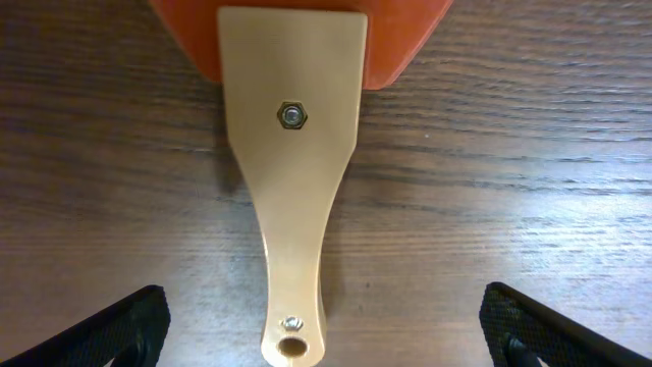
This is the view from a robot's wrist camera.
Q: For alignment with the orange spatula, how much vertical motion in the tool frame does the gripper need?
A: Up by 66 mm.
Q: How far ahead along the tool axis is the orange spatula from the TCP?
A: Approximately 11 mm.
